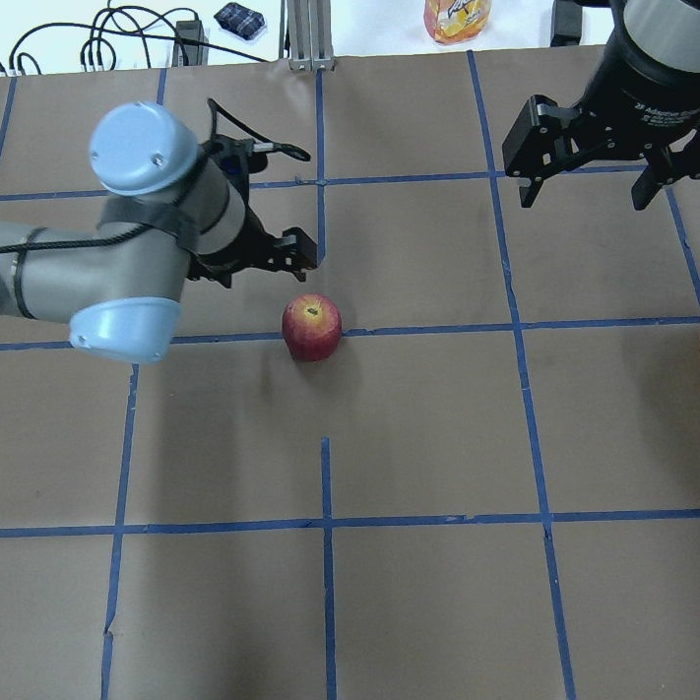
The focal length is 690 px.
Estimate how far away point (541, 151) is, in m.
0.522
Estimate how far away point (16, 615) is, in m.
0.763
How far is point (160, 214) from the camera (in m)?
0.521
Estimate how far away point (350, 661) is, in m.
0.721
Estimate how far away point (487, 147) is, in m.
0.989
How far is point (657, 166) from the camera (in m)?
0.496
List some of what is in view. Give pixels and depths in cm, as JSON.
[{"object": "dark blue small pouch", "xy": [241, 22], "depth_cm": 120.3}, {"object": "yellow juice bottle", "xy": [450, 18], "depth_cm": 113.6}, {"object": "aluminium frame post", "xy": [305, 37], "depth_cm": 100.8}]
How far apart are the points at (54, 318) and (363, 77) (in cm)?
70.6
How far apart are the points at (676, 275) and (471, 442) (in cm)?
36.0
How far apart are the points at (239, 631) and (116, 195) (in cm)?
48.1
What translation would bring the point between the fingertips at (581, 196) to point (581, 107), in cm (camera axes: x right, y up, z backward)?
-4.0, 3.8, 9.9
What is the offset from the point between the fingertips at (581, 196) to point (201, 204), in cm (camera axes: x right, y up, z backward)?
-31.1, -0.6, -0.4
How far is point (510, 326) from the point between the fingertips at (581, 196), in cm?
32.9
